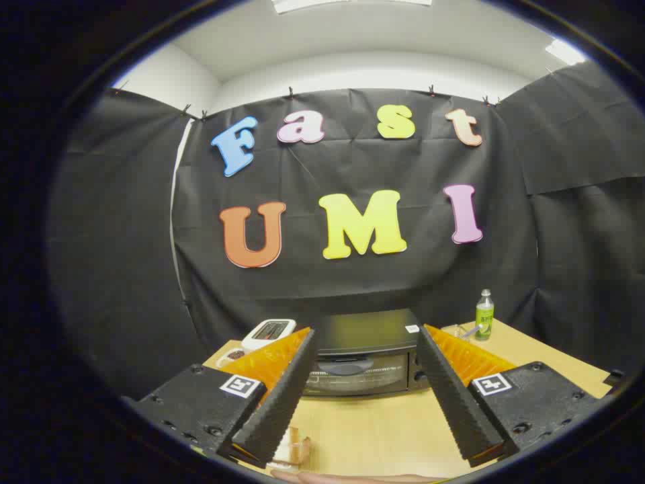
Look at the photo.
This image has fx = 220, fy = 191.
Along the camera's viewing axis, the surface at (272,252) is 38 inches out.
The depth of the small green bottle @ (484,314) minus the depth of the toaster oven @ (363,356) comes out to 6 inches.
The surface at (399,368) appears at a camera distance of 15 inches.
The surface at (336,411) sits 15 inches from the camera.
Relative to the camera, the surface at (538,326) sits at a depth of 25 inches.
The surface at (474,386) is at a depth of 2 inches.
